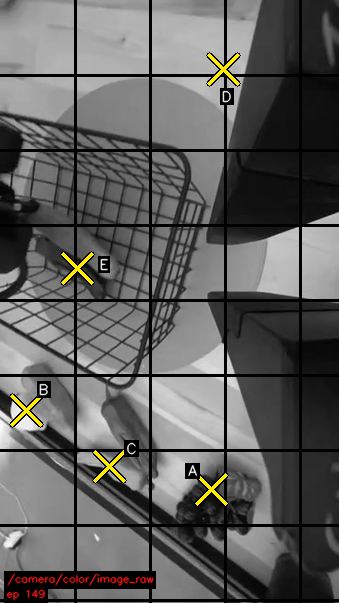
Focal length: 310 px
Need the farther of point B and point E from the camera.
Point B
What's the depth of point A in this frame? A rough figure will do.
38 cm
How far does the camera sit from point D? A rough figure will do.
33 cm
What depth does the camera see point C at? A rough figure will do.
46 cm
